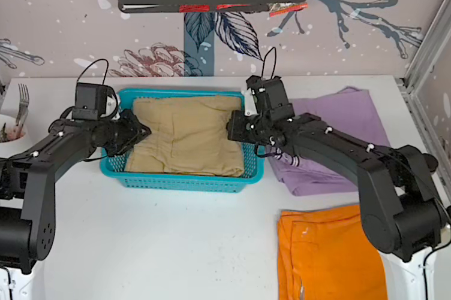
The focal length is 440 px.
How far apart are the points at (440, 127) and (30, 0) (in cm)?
111.5
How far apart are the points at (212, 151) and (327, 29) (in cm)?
48.3
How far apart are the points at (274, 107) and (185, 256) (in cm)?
36.2
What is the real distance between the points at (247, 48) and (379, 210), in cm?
72.3
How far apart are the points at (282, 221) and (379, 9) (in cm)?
62.3
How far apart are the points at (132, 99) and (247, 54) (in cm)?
37.4
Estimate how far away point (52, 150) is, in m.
0.644
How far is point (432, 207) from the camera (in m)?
0.583
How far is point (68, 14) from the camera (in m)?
1.114
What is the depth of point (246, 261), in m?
0.909
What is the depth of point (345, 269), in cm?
83.5
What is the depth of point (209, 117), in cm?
103.7
